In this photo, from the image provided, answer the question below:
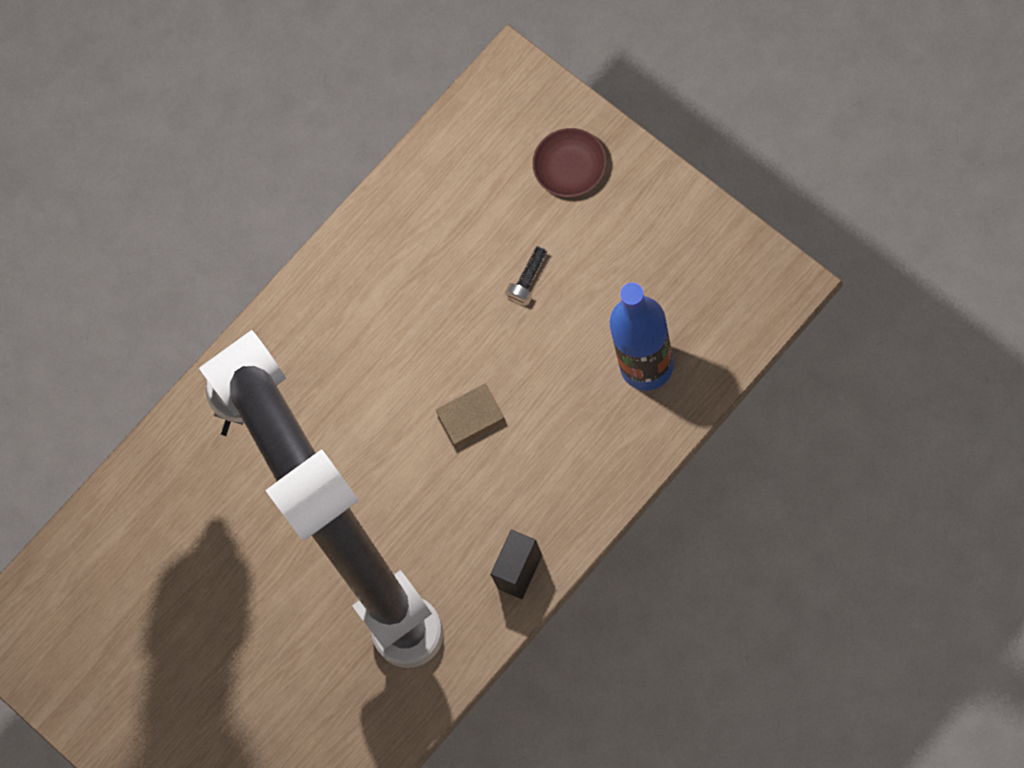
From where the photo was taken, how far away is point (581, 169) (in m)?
3.88

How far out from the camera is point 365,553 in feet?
10.70

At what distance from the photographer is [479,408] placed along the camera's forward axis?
12.353 feet

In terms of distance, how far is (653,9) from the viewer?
15.849ft

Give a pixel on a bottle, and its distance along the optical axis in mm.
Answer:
(641, 339), 3580 mm

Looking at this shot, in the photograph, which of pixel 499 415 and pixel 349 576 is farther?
pixel 499 415

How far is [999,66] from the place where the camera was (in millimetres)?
4724

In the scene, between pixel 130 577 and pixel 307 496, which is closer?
pixel 307 496

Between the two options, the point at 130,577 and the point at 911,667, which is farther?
the point at 911,667

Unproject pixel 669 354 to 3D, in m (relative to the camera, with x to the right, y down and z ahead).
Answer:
(0.216, -0.040, 3.700)

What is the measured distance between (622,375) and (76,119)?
1.54 metres

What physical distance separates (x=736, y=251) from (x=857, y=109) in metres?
1.00

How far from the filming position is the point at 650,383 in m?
3.74

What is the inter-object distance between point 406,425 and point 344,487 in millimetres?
742

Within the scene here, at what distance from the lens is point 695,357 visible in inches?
148.69

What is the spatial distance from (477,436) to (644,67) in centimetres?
124.0

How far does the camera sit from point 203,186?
482.5cm

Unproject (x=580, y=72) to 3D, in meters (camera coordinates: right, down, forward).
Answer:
(0.122, -0.555, 4.810)
